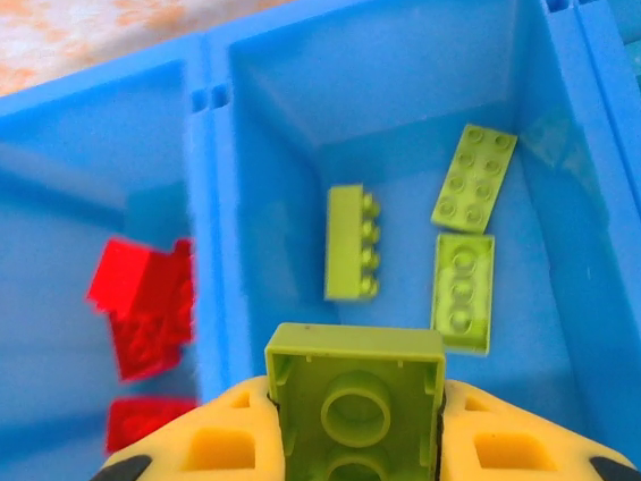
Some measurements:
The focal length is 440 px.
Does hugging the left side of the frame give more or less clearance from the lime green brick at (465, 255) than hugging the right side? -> more
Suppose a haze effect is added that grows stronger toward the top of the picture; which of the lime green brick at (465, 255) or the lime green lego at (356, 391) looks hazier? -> the lime green brick
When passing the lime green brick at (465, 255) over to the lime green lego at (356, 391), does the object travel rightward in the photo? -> no
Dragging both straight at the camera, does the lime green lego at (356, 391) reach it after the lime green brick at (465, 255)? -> no
